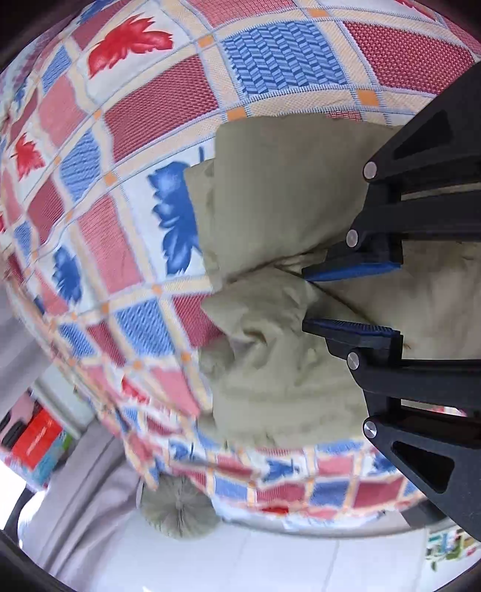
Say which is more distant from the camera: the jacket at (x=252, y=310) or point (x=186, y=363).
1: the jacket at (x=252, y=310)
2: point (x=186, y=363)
2
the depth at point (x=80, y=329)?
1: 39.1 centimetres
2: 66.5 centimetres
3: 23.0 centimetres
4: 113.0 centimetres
1
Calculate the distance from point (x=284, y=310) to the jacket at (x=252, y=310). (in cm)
1.8 centimetres
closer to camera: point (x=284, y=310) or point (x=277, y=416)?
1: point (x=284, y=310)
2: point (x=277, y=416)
1
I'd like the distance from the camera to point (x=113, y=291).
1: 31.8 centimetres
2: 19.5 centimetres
1
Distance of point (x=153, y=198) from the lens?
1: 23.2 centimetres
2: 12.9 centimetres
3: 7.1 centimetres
1
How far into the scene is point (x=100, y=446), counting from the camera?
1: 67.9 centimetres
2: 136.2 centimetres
1
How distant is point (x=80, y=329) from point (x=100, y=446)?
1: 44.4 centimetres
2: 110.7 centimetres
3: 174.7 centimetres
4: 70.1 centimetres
4
